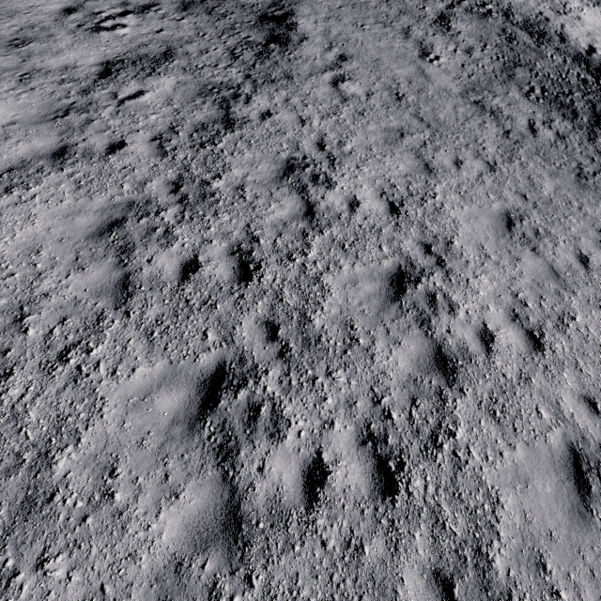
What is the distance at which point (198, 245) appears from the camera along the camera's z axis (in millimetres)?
5992

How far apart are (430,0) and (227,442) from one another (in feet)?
71.1

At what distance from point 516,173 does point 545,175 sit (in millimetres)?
954

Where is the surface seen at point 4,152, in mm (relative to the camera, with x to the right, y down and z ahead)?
(-6489, -3240, 6582)

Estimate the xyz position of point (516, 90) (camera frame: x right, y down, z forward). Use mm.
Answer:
(8503, -8245, 11805)

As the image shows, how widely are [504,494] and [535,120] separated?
1256 centimetres

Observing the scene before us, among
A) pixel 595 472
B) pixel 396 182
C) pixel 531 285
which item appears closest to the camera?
pixel 595 472

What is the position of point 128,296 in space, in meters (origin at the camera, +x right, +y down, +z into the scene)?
(-2.99, -0.07, 5.21)

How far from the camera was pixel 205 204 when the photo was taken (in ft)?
21.7

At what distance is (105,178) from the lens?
259 inches

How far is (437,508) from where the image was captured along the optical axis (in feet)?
13.7

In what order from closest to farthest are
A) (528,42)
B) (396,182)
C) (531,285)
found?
(531,285) < (396,182) < (528,42)

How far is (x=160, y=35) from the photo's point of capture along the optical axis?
1046 cm

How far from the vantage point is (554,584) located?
391cm

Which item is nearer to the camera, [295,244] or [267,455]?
[267,455]

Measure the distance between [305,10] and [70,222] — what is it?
14.0m

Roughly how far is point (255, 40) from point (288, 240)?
384 inches

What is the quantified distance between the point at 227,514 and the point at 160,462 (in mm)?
1115

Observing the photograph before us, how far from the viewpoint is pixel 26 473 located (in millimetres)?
3758

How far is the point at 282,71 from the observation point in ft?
33.6

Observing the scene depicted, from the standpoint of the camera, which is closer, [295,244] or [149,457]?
[149,457]

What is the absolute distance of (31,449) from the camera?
3.89 meters

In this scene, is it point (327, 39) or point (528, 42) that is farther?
point (528, 42)
